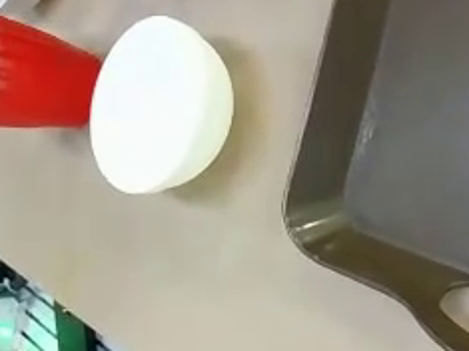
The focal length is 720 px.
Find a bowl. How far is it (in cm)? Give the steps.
Position in the image: (164, 90)
Edges: (161, 16), (161, 190)
Apparent size = 190 − 16 = 174 px
True size ≈ 10.9 cm
Distance from the camera = focal length × true size / apparent size = 720 × 10.9 / 174 = 45.1 cm
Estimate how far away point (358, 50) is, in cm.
37.0
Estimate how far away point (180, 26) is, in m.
0.424
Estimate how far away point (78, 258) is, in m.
0.579
